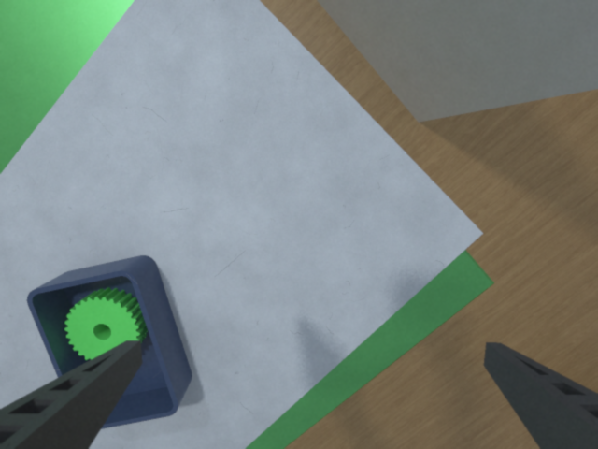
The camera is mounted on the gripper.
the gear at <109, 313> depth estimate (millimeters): 273
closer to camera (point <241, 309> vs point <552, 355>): point <241, 309>
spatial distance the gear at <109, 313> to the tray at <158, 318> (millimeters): 38
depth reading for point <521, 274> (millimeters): 1209
